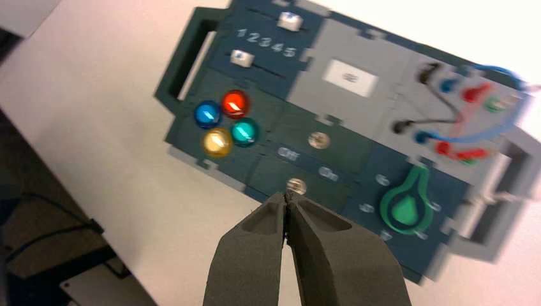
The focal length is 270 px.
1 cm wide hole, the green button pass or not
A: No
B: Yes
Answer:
A
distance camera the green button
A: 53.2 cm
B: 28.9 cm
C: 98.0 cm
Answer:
B
